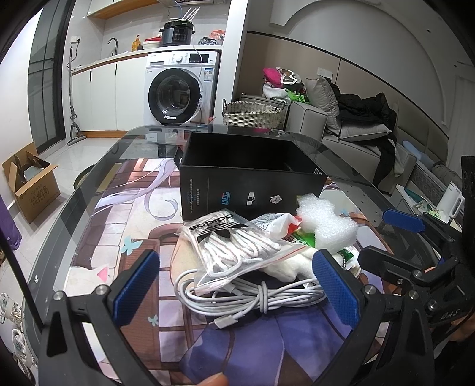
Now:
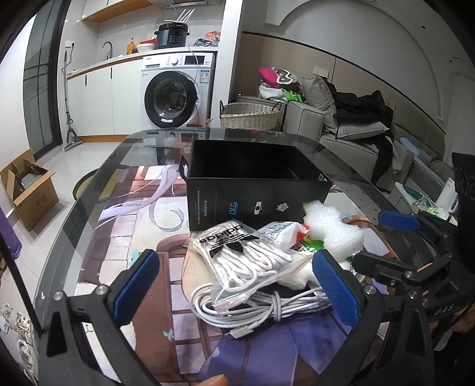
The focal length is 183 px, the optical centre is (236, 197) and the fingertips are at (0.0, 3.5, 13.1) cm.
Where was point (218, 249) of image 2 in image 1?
[206, 235]
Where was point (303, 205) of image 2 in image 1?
[297, 198]
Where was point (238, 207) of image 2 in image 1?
[231, 197]
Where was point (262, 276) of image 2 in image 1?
[247, 263]
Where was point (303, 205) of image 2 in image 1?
[297, 197]
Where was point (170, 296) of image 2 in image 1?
[158, 283]
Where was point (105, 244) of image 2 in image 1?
[100, 231]
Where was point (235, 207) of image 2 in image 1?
[227, 197]
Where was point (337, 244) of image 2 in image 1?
[328, 235]
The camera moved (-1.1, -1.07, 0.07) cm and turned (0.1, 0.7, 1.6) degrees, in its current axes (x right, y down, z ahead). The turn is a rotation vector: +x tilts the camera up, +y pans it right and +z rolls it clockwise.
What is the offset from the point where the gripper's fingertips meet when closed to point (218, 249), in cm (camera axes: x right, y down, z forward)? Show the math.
Match in image 1: (206, 235)
Lens distortion: small
Corrected for the turn = (206, 235) rotated by (-0.1, -0.7, -1.6) degrees = (205, 236)
Shift in x = 205 - 218 = -13 px
Pixels from centre = 205 - 236 = -31 px
Depth = (focal length · move right - pixels from centre · move ahead) / shift = (183 · (-1.1) - (-31) · 0.07) / (-13) = (-201.3 - (-2.17)) / (-13) = -199.13 / (-13) = 15.3 cm
Right of the camera = (x - centre x) · depth / focal length = (218 - 236) · 15.3 / 183 = -1.5 cm
Down from the camera = (y - centre y) · depth / focal length = (249 - 197) · 15.3 / 183 = 4.3 cm
From the fingertips = (right, down, depth) - fingertips = (-1.5, 4.3, 15.3) - (0.0, 3.5, 13.1) = (-1.5, 0.8, 2.2) cm
Between the fingers? no
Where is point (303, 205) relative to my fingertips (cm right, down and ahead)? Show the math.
Match in image 1: (297, 198)
Lens distortion: small
Corrected for the turn = (297, 198) rotated by (-0.1, -0.7, -1.6) degrees = (295, 197)
Shift in x = 295 - 303 = -8 px, too small to triangulate
Depth ≈ 22.4 cm
Right of the camera ≈ 8.6 cm
Down from the camera ≈ 1.0 cm
From the fingertips = (right, down, depth) - fingertips = (8.6, 1.0, 22.4) - (0.0, 3.5, 13.1) = (8.6, -2.5, 9.3) cm
Between the fingers? no
